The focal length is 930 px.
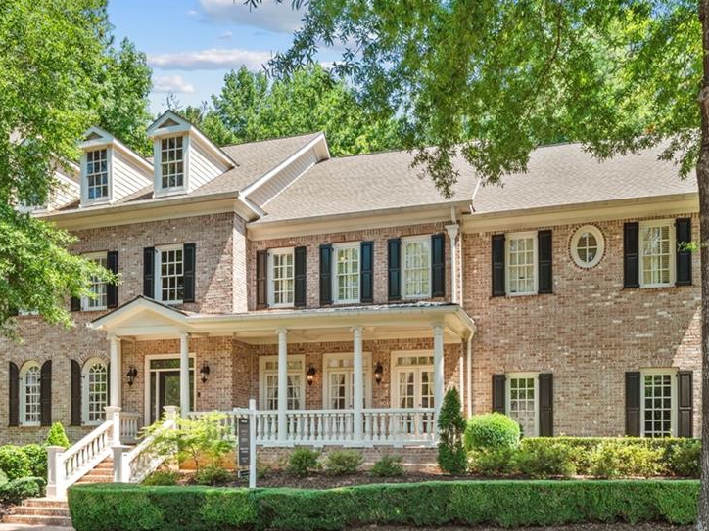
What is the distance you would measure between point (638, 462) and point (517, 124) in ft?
24.3

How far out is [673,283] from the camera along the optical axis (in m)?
22.1

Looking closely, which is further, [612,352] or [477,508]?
[612,352]

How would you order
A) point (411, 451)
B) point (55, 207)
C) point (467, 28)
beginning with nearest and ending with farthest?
point (467, 28), point (411, 451), point (55, 207)

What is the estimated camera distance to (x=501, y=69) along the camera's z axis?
15.3 metres

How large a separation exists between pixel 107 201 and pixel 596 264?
1332 cm

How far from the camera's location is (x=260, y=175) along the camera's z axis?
25.9 m

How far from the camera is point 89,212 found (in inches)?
1003

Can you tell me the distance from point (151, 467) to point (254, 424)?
588cm

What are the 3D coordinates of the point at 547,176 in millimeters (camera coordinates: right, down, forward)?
(5140, -2373, 25018)

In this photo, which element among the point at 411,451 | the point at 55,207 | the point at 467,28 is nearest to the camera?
the point at 467,28

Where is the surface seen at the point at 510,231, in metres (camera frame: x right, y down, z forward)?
(3.91, -0.86, 23.50)

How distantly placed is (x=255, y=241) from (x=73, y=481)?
8.02m

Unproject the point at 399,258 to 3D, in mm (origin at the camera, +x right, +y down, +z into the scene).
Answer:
(1142, -177, 24020)

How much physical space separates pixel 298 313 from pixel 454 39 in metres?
9.71

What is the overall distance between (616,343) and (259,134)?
25.5m

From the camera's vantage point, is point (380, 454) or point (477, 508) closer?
point (477, 508)

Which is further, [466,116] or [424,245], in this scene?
[424,245]

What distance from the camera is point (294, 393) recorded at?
24859 millimetres

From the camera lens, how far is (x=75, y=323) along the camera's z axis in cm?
2593

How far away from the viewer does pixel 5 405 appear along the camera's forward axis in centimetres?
2619

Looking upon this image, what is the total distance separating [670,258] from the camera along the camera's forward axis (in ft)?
72.9

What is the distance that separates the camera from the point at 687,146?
17.8m
